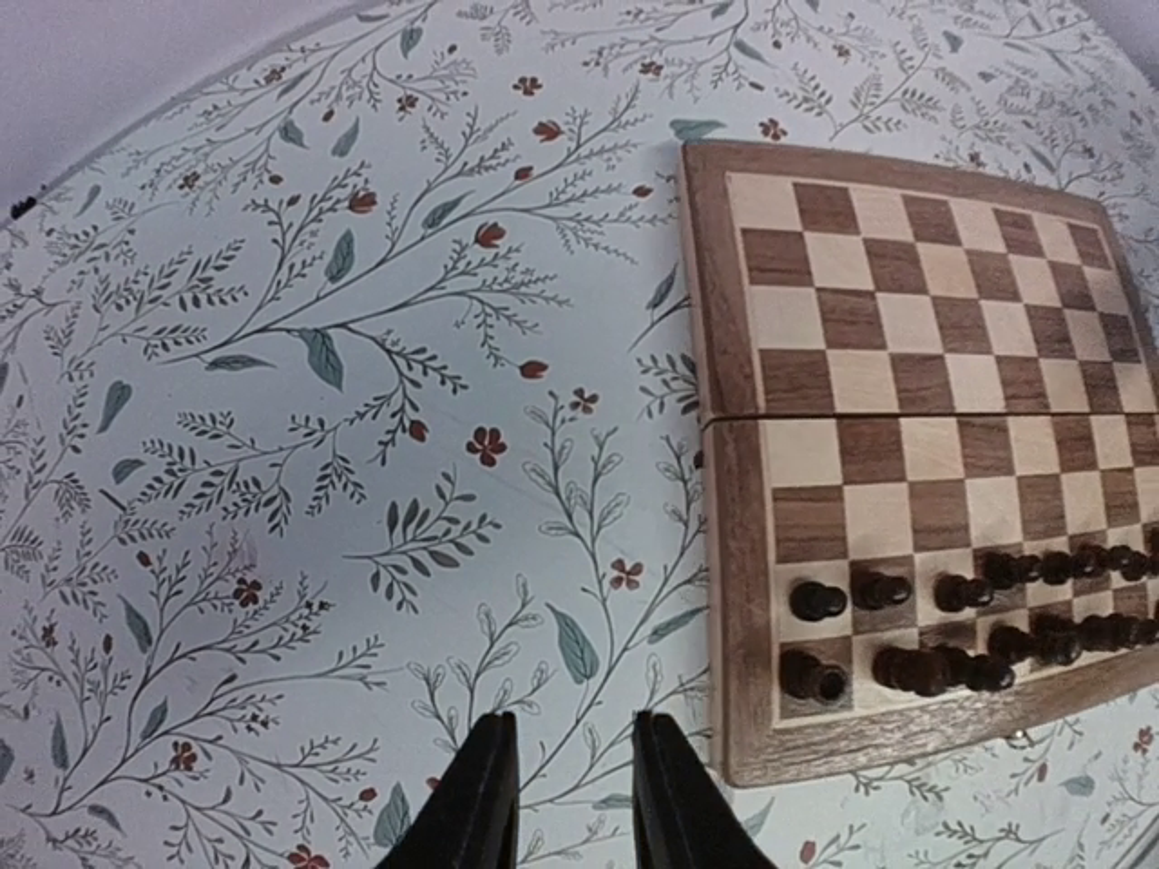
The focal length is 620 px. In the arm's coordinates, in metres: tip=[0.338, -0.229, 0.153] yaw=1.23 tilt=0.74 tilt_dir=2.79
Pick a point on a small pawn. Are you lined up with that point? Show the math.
Small pawn: at (815, 601)
Spot straight below the gripper: (575, 662)
Error right in the image ≈ 0.090 m
Error up in the image ≈ 0.020 m
Image right, in the arm's axes = (cos(yaw), sin(yaw)) = (cos(1.23), sin(1.23)) = (0.334, 0.942)
Image up, in the arm's axes = (-sin(yaw), cos(yaw)) = (-0.942, 0.334)
Move = error right * image right + error up * image up = 0.090 * (0.334, 0.942) + 0.020 * (-0.942, 0.334) = (0.011, 0.091) m
New position = tip + move = (0.338, -0.229) + (0.011, 0.091) = (0.349, -0.138) m
Length of the move = sqrt(0.011^2 + 0.091^2) = 0.092 m
Lined up (within 0.02 m)? 0.092 >= 0.02, so no
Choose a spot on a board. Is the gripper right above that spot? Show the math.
Board: at (928, 348)
Spot straight below the gripper: (575, 662)
Error right in the image ≈ 0.159 m
Error up in the image ≈ 0.125 m
Image right, in the arm's axes = (cos(yaw), sin(yaw)) = (cos(1.23), sin(1.23)) = (0.334, 0.942)
Image up, in the arm's axes = (-sin(yaw), cos(yaw)) = (-0.942, 0.334)
Move = error right * image right + error up * image up = 0.159 * (0.334, 0.942) + 0.125 * (-0.942, 0.334) = (-0.065, 0.192) m
New position = tip + move = (0.338, -0.229) + (-0.065, 0.192) = (0.273, -0.037) m
Length of the move = sqrt((-0.065)^2 + 0.192^2) = 0.203 m
Lined up (within 0.02 m)? 0.203 >= 0.02, so no
